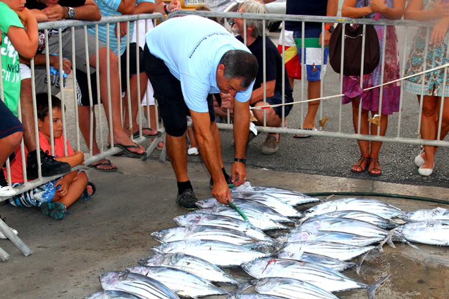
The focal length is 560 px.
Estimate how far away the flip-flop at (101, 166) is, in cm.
566.8
